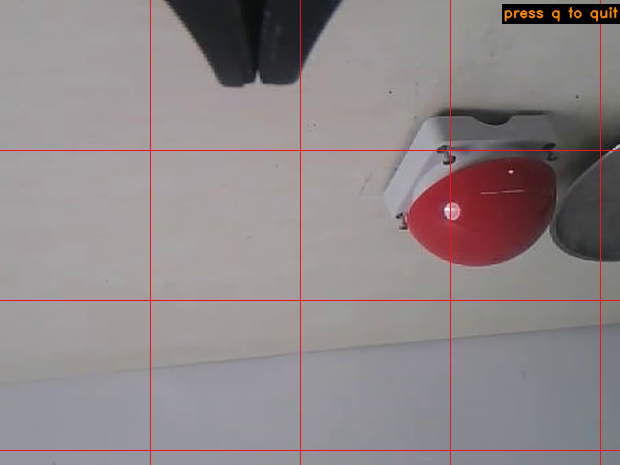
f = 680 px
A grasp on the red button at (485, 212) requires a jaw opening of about 10.6 cm.
